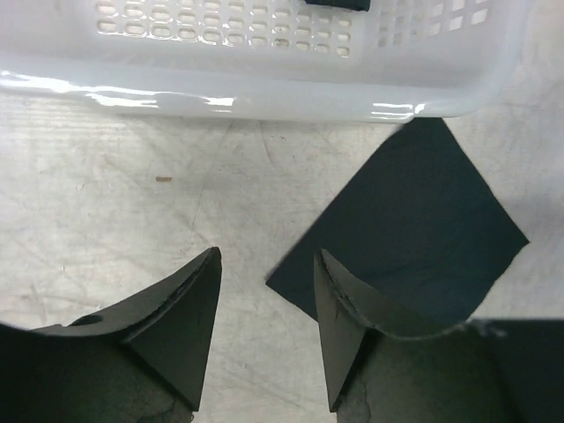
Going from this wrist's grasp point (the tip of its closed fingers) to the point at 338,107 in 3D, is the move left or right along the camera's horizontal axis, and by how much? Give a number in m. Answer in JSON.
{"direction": "right", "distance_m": 0.032}

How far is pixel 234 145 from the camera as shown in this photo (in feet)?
0.827

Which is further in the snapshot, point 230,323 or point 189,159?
point 230,323

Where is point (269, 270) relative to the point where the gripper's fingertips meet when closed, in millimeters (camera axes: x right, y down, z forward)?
(-4, 27, 132)

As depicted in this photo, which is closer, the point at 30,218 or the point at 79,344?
the point at 79,344

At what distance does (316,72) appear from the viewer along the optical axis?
0.256 meters

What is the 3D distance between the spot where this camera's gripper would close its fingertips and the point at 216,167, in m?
0.122

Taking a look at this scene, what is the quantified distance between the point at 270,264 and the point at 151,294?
190 millimetres

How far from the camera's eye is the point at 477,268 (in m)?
0.343

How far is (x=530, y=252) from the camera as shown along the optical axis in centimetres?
36.2

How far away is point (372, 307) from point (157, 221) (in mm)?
198

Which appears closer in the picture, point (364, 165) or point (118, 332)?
point (118, 332)

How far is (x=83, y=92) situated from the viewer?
0.129 meters

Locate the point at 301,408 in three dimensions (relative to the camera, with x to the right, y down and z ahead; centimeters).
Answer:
(2.0, 18.1, 32.2)

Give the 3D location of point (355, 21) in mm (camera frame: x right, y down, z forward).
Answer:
(54, -139, 246)

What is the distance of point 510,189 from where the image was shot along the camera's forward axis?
1.098 ft

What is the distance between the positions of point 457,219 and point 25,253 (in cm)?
35.0

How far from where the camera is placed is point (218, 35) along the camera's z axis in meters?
0.227

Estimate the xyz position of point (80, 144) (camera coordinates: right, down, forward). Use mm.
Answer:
(-130, -46, 224)

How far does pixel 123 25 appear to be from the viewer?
212mm

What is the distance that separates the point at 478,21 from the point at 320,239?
0.177m

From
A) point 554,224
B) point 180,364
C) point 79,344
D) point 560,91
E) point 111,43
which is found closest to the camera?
point 79,344

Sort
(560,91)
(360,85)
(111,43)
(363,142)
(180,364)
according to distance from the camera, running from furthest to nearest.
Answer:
(560,91)
(363,142)
(111,43)
(360,85)
(180,364)

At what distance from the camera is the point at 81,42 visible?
209mm

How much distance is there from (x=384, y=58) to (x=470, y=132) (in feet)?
0.414

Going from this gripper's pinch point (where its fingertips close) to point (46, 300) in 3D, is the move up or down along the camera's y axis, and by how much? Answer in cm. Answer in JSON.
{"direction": "down", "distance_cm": 4.2}

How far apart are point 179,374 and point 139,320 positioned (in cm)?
2.0
